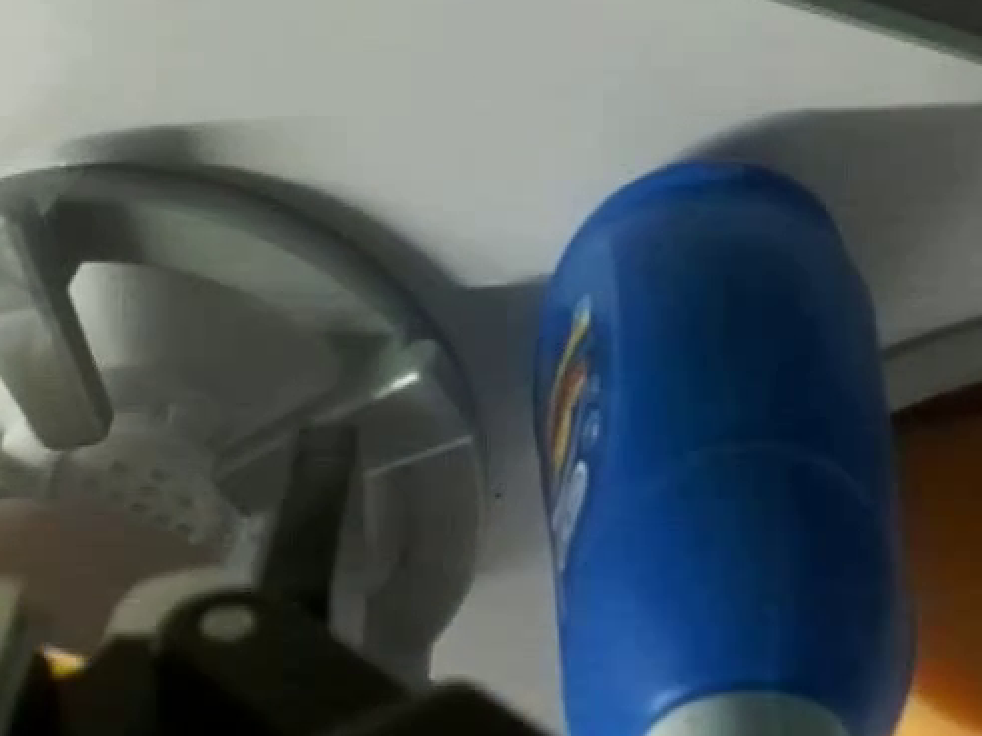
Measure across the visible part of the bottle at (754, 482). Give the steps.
Physical size ≈ 4.7 cm
Endpoints: (546, 502), (894, 470)
Size in pixels = √((894 − 546)² + (502 − 470)²) = 349 px
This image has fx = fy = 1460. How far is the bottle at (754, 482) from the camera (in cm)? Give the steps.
Distance from the camera = focal length × physical size ÷ size in pixels = 1460 × 4.7 ÷ 349 = 19.7 cm
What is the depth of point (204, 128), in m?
0.241
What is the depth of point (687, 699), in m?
0.166
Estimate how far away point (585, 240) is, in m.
0.233
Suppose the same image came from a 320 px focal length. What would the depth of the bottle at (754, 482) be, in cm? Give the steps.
Distance from the camera = focal length × physical size ÷ size in pixels = 320 × 4.7 ÷ 349 = 4.3 cm
